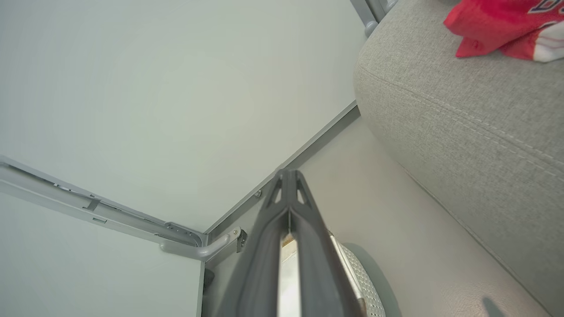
### Where along the depth axis is pixel (490, 285), counting from the camera?
13.0 inches

### What depth would a depth sensor at the camera report for pixel (311, 117)?
27.2 inches

### Guess how far pixel (55, 187) is from the lens.
24.9 inches

### What's the z-distance of pixel (340, 278) from the camera?
2.2 inches

### please estimate depth for pixel (70, 253)
21.0 inches

